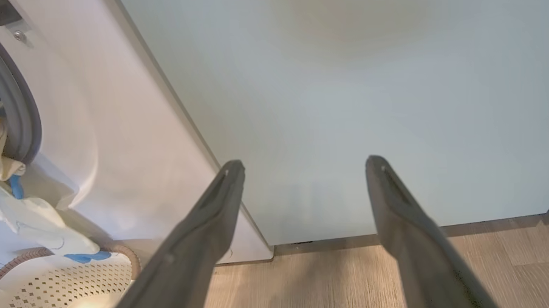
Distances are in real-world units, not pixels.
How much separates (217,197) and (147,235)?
444mm

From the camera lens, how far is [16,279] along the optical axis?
545 mm

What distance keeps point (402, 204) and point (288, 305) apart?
0.49m

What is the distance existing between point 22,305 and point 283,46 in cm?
65.2

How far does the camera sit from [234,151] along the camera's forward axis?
1.063 ft

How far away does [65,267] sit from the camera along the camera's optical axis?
54.7 cm

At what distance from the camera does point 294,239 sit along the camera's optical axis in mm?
470

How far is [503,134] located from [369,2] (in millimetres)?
217

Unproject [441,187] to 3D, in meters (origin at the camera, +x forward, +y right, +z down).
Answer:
(0.360, 0.214, 0.044)

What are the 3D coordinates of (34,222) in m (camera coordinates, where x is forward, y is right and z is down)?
(0.430, -0.322, 0.092)

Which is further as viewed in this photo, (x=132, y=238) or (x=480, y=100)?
(x=132, y=238)

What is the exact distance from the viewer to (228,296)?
1.799 feet

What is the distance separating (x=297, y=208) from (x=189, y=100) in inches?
8.28

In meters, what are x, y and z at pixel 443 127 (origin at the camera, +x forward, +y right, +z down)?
(0.282, 0.172, -0.026)

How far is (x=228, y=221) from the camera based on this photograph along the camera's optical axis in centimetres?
8.7

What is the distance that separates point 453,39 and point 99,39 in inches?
10.97

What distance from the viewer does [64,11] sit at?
21.9cm

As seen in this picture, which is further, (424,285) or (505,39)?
(505,39)

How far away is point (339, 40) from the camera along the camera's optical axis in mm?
221

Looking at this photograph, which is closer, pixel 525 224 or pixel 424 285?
pixel 424 285

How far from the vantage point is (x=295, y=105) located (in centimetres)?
27.1

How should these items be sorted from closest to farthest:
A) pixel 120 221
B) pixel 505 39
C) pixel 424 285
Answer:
pixel 424 285
pixel 505 39
pixel 120 221

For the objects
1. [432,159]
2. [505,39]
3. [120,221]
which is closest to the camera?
[505,39]
